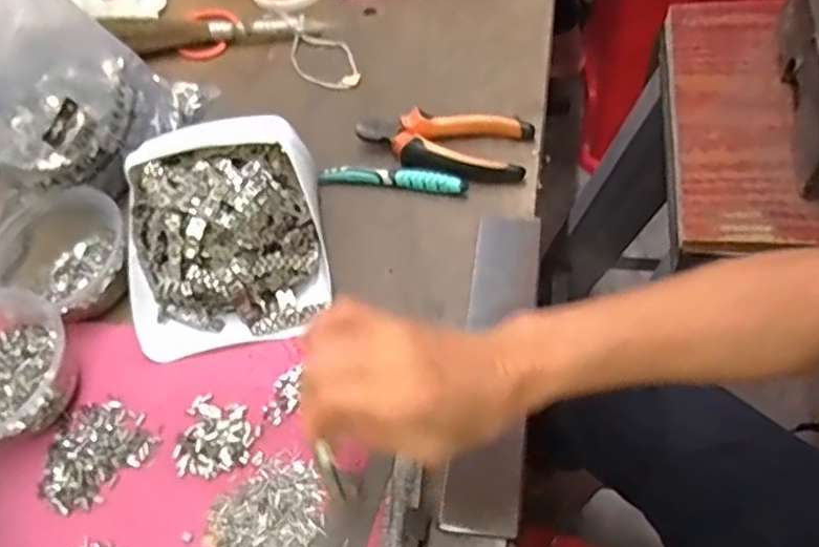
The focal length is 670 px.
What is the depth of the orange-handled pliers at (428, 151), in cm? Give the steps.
Edges: (358, 123), (528, 141)
True size across the view ≈ 14.9 cm
Apparent size = √((528 − 358)² + (141 − 123)²) = 171 px
Depth = focal length × true size / apparent size = 670 × 14.9 / 171 = 58.4 cm
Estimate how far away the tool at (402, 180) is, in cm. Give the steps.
Edges: (320, 172), (468, 185)
True size across the view ≈ 12.7 cm
Apparent size = √((468 − 320)² + (185 − 172)²) = 149 px
Depth = focal length × true size / apparent size = 670 × 12.7 / 149 = 57.1 cm
